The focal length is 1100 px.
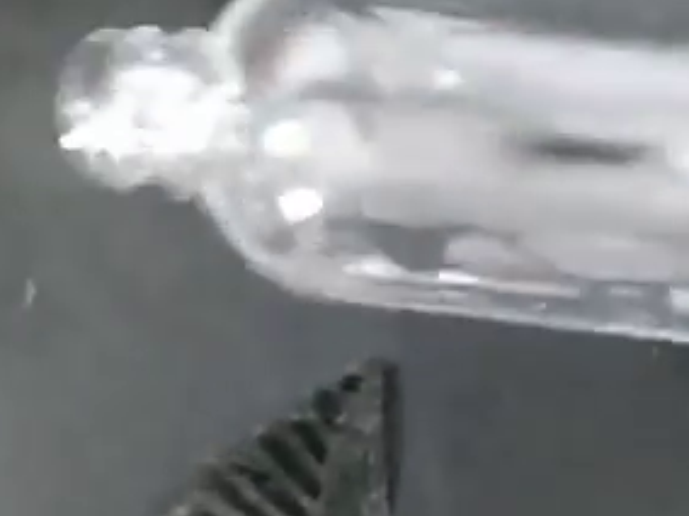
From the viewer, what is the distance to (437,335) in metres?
0.170

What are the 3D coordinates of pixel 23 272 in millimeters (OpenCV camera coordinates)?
(-50, 2, 182)

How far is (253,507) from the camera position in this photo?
4.24 inches

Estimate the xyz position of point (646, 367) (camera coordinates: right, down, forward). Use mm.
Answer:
(46, 17, 164)

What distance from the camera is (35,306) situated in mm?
186

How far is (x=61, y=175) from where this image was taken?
170 mm

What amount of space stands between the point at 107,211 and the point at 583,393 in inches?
3.06

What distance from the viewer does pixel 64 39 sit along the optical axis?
15.8 cm

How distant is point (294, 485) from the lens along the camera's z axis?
0.364 ft

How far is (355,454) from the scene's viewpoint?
11.5cm

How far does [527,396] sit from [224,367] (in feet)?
0.163

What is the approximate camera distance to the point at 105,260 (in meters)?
0.177

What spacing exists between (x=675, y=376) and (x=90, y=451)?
0.103 metres

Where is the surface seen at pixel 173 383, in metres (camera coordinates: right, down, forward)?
(-0.028, 0.021, 0.188)

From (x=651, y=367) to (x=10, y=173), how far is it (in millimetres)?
100

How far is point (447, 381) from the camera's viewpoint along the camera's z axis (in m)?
0.175
